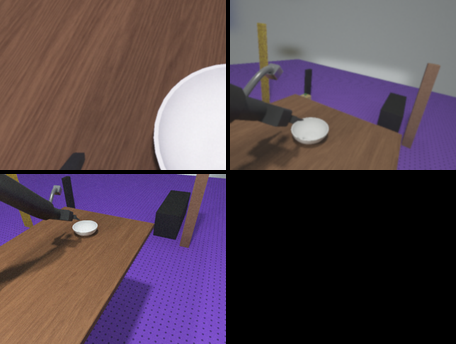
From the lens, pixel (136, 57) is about 12.9 inches away.
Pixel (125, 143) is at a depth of 10.8 inches.
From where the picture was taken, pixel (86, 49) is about 13.6 inches away.
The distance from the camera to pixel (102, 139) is 11.0 inches.
